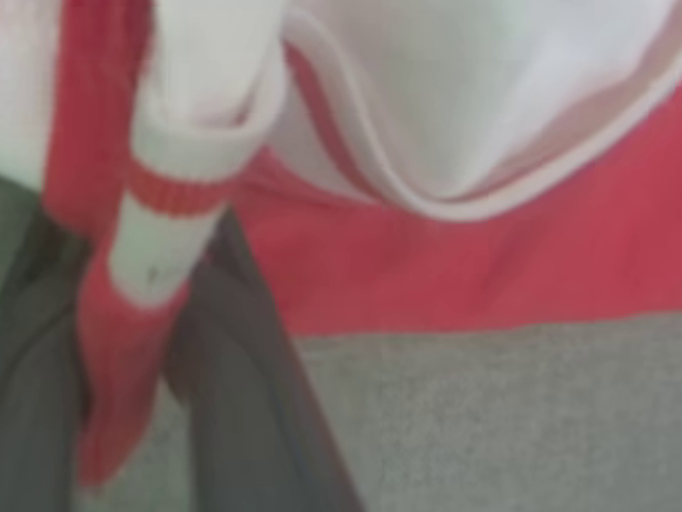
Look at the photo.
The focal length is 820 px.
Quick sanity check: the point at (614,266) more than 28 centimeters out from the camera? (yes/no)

No

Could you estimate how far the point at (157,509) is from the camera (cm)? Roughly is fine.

11 centimeters

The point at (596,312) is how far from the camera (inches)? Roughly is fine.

6 inches

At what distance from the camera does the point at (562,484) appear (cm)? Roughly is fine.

16 centimeters

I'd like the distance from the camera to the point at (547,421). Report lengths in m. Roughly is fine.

0.16 meters

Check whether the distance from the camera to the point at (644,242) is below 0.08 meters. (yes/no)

No

